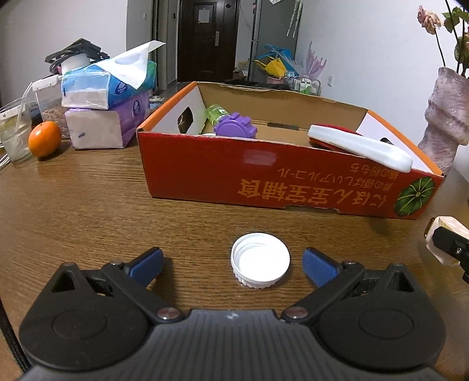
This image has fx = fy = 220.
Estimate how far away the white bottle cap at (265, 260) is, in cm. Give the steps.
True size ≈ 4.1 cm
Edge pixels: (230, 260), (290, 260)
Size in pixels = 290 − 230 = 60 px
Distance = focal length × true size ÷ size in pixels = 220 × 4.1 ÷ 60 = 15.0 cm
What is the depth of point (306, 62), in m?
1.909
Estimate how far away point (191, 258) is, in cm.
15.8
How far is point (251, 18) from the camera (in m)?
3.202
